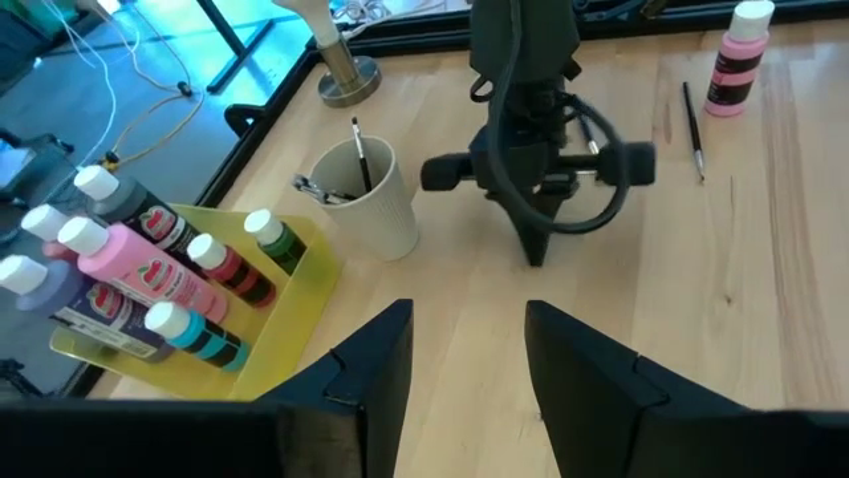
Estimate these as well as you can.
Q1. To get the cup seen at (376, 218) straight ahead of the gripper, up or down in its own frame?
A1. Down.

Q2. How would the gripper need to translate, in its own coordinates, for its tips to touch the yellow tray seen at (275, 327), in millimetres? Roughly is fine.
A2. 142 millimetres to the left / 137 millimetres down / 222 millimetres forward.

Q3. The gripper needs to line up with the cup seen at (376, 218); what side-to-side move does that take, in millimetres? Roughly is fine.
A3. 57 millimetres to the left.

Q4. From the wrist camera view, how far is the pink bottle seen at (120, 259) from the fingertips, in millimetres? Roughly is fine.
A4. 369 millimetres.

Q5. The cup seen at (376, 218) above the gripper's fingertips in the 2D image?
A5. Yes.

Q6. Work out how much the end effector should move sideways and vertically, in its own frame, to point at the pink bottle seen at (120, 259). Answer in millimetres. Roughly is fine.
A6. 272 millimetres to the left / 80 millimetres down.

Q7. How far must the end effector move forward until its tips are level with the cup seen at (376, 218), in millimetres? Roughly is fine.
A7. 263 millimetres.

